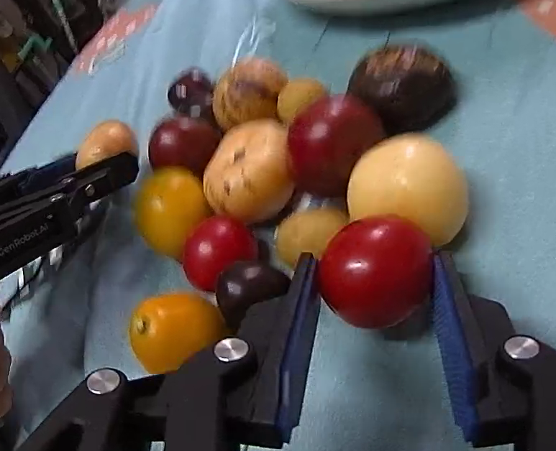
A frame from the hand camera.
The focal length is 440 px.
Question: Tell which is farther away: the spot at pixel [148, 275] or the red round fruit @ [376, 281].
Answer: the spot at pixel [148, 275]

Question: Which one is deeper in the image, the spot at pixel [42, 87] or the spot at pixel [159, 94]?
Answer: the spot at pixel [42, 87]

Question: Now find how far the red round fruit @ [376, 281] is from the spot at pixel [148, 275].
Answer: 14.6 centimeters

